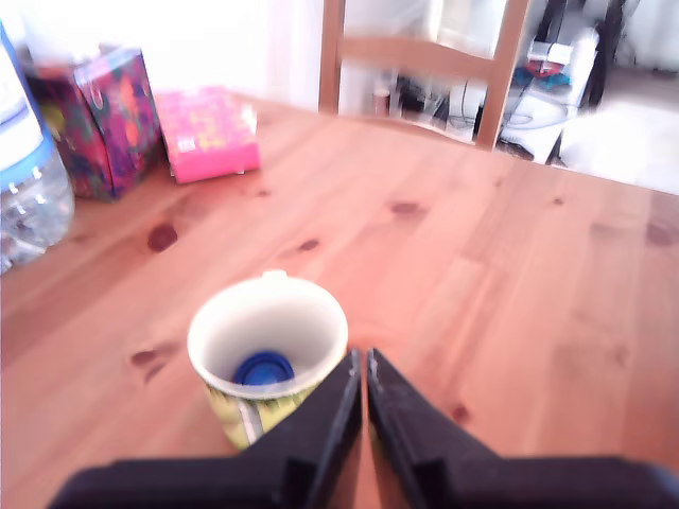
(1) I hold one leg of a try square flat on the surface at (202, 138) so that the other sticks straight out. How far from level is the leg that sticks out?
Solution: roughly 88 deg
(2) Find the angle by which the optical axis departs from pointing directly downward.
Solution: roughly 50 deg
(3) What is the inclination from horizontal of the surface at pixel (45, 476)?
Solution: roughly 0 deg
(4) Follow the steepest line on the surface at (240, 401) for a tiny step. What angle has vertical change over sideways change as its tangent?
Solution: roughly 88 deg
